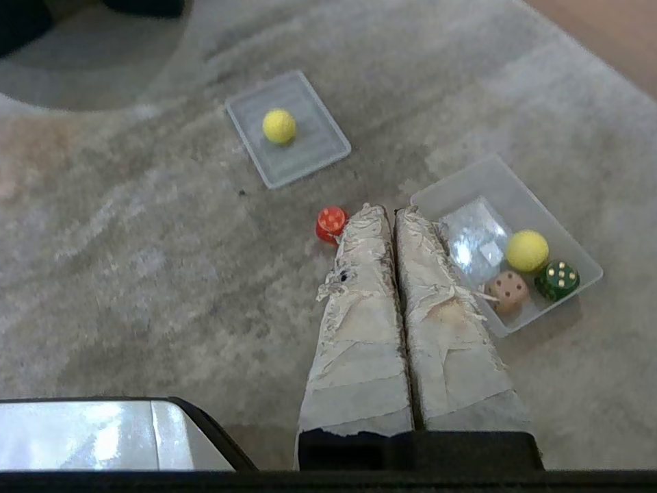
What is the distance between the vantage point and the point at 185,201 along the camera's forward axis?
2.883 feet

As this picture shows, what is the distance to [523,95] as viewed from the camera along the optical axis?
0.889m

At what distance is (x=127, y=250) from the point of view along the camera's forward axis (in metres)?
0.845

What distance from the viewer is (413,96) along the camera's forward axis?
0.924 meters

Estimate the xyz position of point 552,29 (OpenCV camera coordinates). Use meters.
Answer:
(0.508, -0.491, 0.966)

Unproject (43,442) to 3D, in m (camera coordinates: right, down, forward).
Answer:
(-0.284, 0.196, 0.452)

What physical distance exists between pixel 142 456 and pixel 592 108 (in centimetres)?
95.3

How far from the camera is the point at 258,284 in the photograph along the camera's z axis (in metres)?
0.775

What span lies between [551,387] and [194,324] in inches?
22.72

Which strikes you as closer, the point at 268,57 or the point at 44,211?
the point at 44,211

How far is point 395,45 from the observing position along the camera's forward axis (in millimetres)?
1001

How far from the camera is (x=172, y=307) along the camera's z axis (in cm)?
77.8

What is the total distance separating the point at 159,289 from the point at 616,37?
1.091 metres

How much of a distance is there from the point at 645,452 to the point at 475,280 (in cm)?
33.1

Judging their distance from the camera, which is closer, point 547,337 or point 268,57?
point 547,337

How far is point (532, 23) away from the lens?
98.3 centimetres

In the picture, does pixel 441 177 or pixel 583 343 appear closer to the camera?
pixel 583 343

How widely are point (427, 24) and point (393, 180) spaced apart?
1.484 ft

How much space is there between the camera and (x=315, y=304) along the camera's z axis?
745 mm

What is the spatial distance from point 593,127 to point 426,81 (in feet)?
1.137

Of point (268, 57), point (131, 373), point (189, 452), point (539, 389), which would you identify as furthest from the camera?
point (268, 57)

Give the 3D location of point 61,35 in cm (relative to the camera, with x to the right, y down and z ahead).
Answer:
(-68.8, -54.5, 117.6)

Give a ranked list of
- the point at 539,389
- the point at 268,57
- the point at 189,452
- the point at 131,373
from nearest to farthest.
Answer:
1. the point at 189,452
2. the point at 539,389
3. the point at 131,373
4. the point at 268,57
